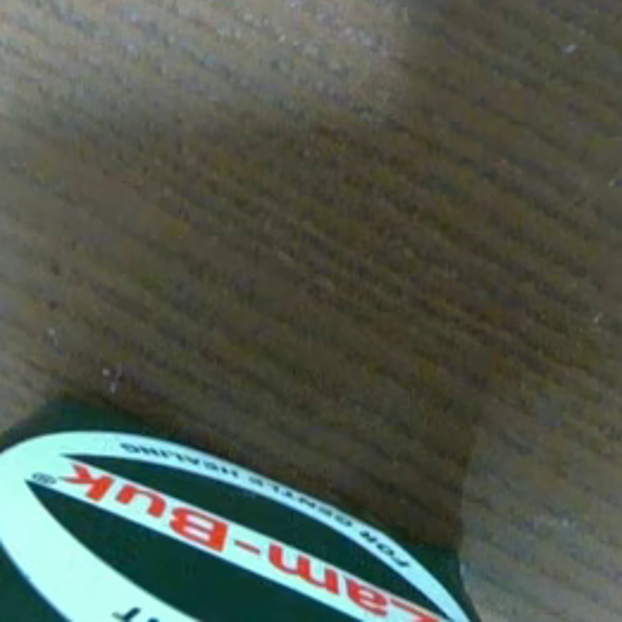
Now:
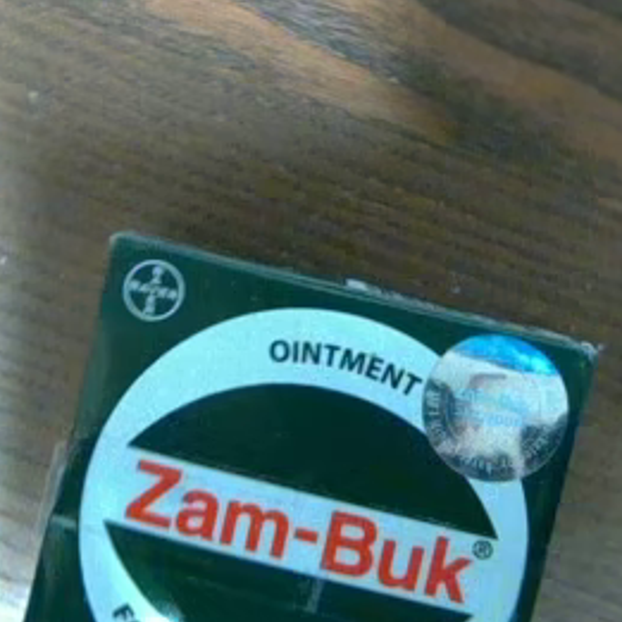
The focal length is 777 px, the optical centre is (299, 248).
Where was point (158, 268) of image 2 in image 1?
moved
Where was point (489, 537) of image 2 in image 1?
moved
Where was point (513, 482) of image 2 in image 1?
moved
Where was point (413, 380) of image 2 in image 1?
moved
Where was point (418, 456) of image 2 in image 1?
moved
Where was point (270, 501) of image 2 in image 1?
moved
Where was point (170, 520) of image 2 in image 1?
moved
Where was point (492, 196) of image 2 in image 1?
out of view
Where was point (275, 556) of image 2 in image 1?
moved
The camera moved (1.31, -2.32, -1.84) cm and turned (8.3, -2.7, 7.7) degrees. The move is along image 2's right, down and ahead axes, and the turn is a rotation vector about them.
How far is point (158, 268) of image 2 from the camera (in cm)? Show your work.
In image 1: it moved, so can't triangulate
Depth by eye ≈ 10.3 cm
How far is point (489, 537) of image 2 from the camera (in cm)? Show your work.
In image 1: it moved, so can't triangulate
Depth by eye ≈ 9.8 cm
